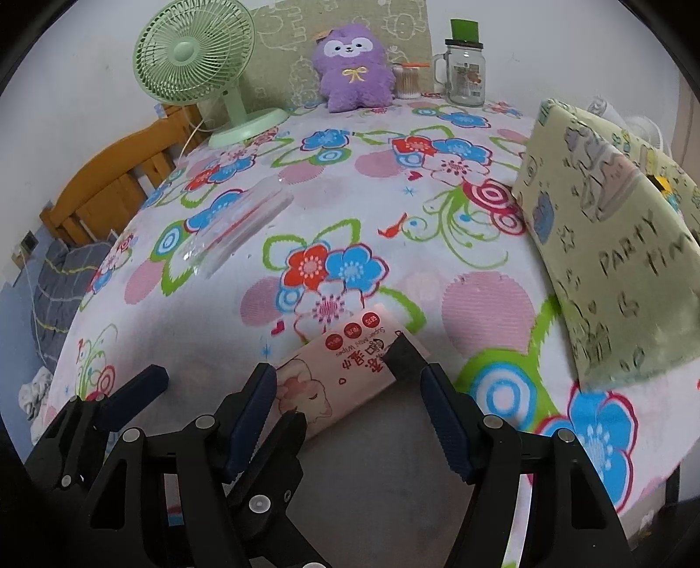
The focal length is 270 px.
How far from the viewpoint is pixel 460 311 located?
0.461 feet

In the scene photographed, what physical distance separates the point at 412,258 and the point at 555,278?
0.094m

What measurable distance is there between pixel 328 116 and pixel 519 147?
0.318 meters

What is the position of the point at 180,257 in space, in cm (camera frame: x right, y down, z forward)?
(-15.7, -4.0, 21.7)

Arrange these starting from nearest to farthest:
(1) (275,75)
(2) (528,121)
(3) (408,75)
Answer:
(2) (528,121), (3) (408,75), (1) (275,75)

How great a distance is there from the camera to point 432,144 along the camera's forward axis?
0.884ft

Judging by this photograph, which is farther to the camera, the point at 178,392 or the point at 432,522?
the point at 178,392

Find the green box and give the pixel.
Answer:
(613, 262)

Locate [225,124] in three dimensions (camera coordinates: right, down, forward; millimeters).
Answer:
(-266, -383, 453)

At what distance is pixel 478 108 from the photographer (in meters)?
0.370

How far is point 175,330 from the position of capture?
166 mm

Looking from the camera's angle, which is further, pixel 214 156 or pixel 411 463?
pixel 214 156

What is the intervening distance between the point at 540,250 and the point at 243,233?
0.220m

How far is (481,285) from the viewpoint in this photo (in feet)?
0.484

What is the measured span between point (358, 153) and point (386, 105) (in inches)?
9.15

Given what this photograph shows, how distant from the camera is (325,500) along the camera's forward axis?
0.095 meters

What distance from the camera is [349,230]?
0.193 m

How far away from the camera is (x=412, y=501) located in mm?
90
